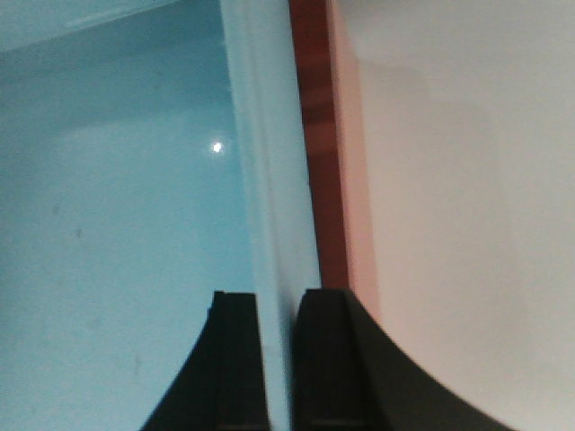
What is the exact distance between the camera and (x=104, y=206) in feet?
0.699

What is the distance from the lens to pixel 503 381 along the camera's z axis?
0.235m

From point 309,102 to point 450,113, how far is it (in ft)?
0.396

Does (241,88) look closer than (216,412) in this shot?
No

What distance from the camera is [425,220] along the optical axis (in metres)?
0.254

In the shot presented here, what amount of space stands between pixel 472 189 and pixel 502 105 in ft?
0.158

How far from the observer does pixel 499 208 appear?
24.1 centimetres

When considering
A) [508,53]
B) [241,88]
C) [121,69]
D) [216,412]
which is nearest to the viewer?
[216,412]

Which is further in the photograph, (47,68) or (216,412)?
(47,68)

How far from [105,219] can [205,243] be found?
50 mm

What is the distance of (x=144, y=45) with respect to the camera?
220 millimetres

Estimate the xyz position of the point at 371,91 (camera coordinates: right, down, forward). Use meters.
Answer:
(0.051, -0.067, 0.271)

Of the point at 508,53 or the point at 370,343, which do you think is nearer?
the point at 370,343

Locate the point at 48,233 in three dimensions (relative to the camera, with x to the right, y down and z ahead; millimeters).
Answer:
(-122, 17, 228)

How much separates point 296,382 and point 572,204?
0.208 metres

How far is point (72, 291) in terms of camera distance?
0.722 ft

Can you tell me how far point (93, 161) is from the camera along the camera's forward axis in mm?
217

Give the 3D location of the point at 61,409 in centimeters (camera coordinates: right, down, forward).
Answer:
(-11.0, 10.2, 21.7)

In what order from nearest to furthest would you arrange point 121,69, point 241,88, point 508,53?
point 241,88
point 121,69
point 508,53

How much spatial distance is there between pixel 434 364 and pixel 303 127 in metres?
0.164

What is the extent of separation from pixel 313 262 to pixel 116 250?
0.106 meters

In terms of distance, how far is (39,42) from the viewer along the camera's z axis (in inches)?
9.14

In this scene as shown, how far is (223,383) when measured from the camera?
8.0 centimetres
